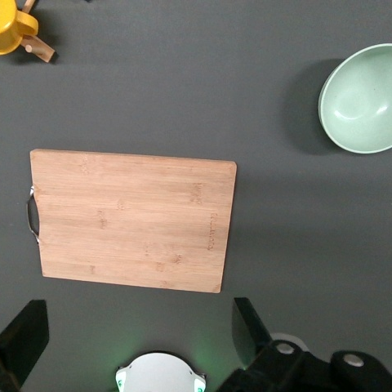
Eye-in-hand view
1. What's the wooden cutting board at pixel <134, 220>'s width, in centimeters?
32.5 cm
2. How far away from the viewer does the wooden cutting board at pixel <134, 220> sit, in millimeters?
531 mm
